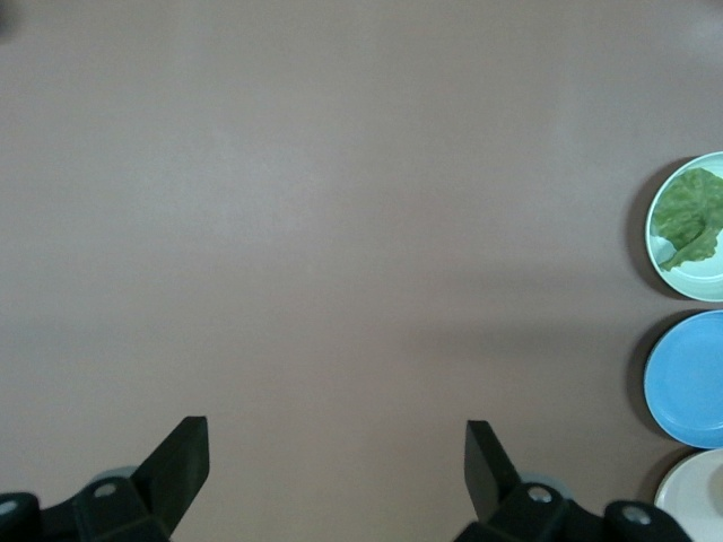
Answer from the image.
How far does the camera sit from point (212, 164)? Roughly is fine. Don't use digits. sixty centimetres
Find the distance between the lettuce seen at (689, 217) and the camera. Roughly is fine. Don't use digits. fifty-eight centimetres
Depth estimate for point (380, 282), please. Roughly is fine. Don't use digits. sixty-one centimetres
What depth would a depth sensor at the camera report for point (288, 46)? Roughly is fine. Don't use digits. fifty-eight centimetres
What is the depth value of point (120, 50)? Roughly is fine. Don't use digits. fifty-nine centimetres
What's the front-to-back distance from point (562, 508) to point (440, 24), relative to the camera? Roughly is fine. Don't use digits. forty-eight centimetres
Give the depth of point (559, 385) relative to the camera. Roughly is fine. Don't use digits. sixty-two centimetres
